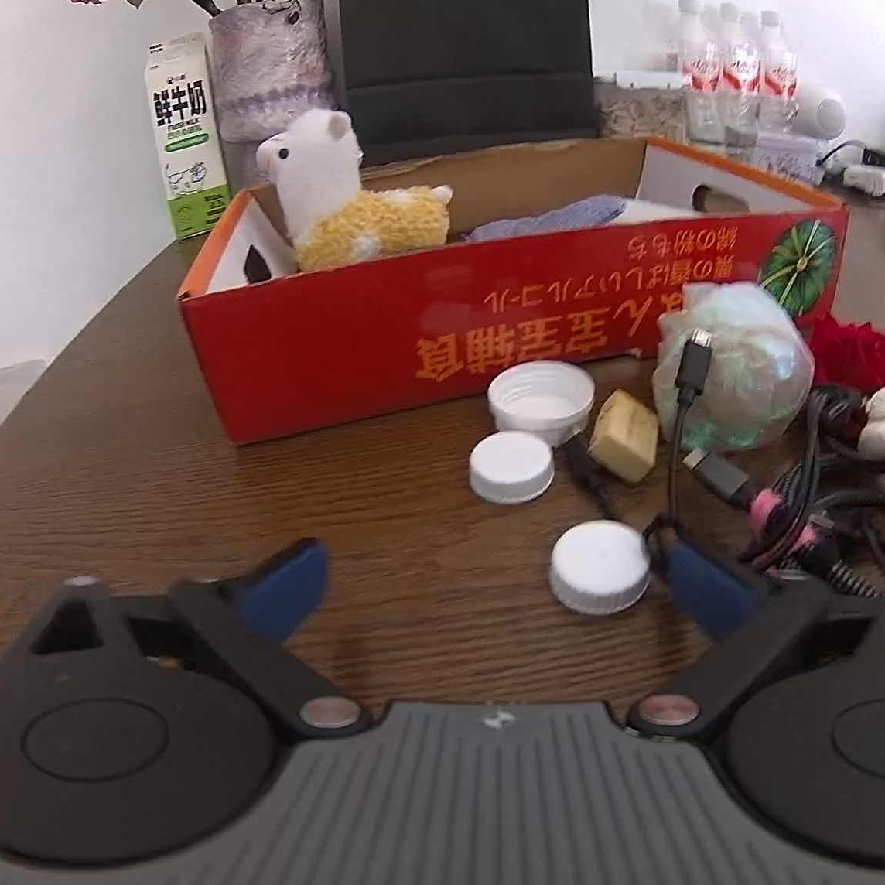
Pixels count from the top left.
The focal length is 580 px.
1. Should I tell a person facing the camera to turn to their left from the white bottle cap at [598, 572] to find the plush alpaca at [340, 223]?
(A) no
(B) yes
(A)
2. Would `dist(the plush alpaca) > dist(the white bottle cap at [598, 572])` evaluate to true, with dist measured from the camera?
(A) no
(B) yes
(B)
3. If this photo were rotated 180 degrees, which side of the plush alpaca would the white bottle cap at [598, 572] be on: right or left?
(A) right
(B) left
(B)
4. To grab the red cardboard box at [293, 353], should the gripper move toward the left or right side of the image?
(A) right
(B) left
(B)
